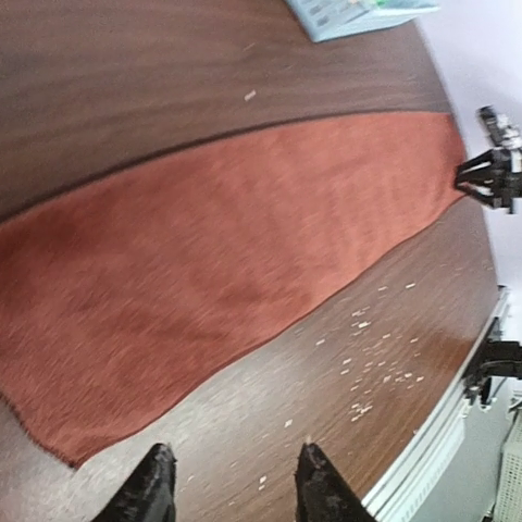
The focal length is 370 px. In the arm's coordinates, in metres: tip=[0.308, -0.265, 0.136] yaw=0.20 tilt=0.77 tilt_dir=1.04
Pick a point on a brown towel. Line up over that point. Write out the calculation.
Brown towel: at (109, 298)
Where the gripper would land: (114, 383)
Offset right in the image ~ -0.003 m
Offset up in the image ~ 0.051 m
Image right, in the arm's axes = (cos(yaw), sin(yaw)) = (cos(0.20), sin(0.20)) = (0.980, 0.199)
Image up, in the arm's axes = (-sin(yaw), cos(yaw)) = (-0.199, 0.980)
Move = offset right * image right + offset up * image up = -0.003 * (0.980, 0.199) + 0.051 * (-0.199, 0.980) = (-0.013, 0.049) m
Goal = tip + move = (0.308, -0.265) + (-0.013, 0.049) = (0.295, -0.216) m
Distance to move = sqrt((-0.013)**2 + 0.049**2) = 0.051 m
Lined up to begin with (within 0.02 m)? 0.051 >= 0.02, so no
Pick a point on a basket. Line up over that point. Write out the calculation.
Basket: at (326, 19)
Where the gripper would land: (114, 383)
Offset right in the image ~ 0.171 m
Offset up in the image ~ 0.332 m
Image right, in the arm's axes = (cos(yaw), sin(yaw)) = (cos(0.20), sin(0.20)) = (0.980, 0.199)
Image up, in the arm's axes = (-sin(yaw), cos(yaw)) = (-0.199, 0.980)
Move = offset right * image right + offset up * image up = 0.171 * (0.980, 0.199) + 0.332 * (-0.199, 0.980) = (0.102, 0.359) m
Goal = tip + move = (0.308, -0.265) + (0.102, 0.359) = (0.410, 0.094) m
Distance to move = sqrt(0.102**2 + 0.359**2) = 0.373 m
Lined up to begin with (within 0.02 m)? 0.373 >= 0.02, so no
